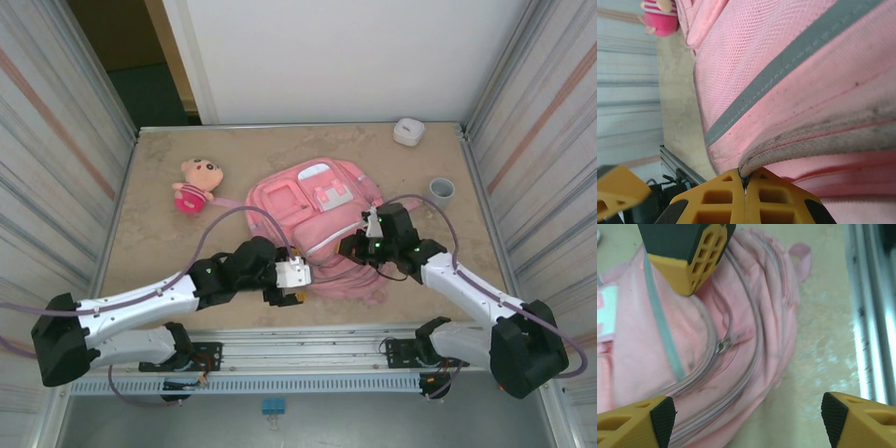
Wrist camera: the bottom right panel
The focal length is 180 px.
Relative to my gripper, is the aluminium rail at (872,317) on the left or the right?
Right.

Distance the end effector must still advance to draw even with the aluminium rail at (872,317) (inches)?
5.2 inches.

